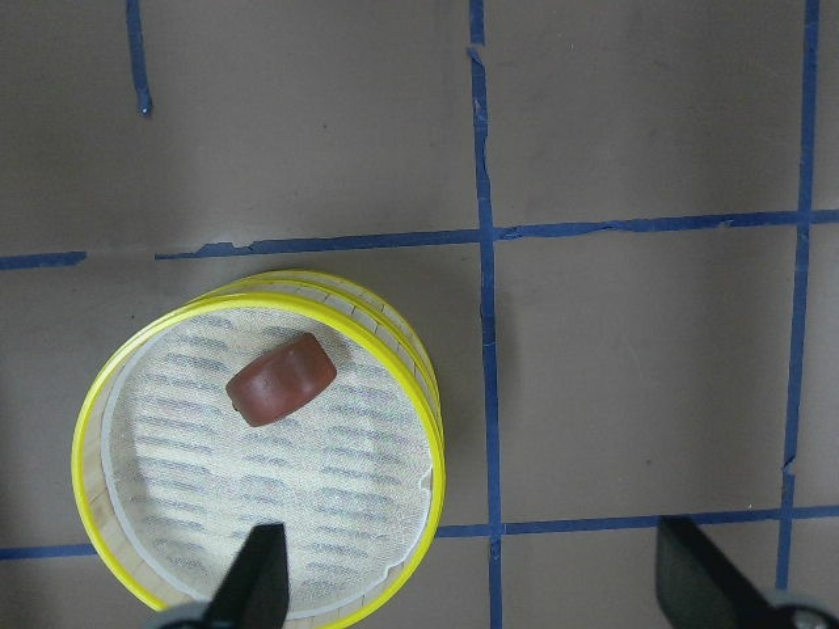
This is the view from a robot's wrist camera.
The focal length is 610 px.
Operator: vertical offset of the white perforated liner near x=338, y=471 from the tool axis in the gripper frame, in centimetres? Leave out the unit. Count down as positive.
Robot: 7
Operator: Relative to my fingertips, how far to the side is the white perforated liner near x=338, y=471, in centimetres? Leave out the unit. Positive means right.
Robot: -7
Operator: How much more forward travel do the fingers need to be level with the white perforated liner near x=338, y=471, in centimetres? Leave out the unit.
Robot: 23
